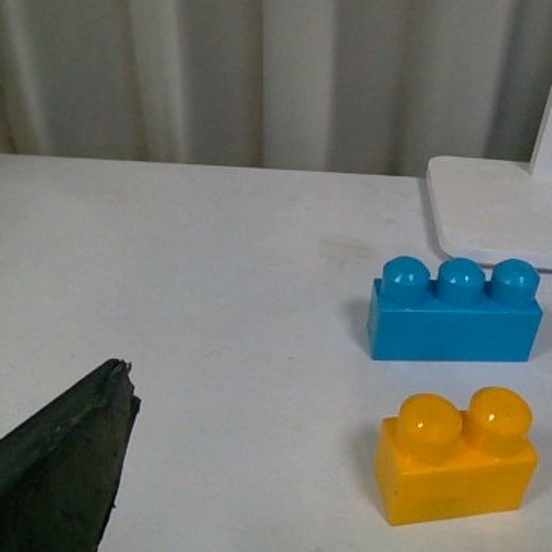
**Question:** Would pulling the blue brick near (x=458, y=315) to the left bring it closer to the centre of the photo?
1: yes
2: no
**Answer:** 1: yes

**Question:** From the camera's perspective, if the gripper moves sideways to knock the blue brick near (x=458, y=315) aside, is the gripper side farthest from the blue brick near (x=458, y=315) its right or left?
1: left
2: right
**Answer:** 1: left

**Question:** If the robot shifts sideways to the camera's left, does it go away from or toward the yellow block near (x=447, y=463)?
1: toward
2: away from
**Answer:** 2: away from

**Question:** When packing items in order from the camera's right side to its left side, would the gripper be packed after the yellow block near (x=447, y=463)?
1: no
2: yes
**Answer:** 2: yes

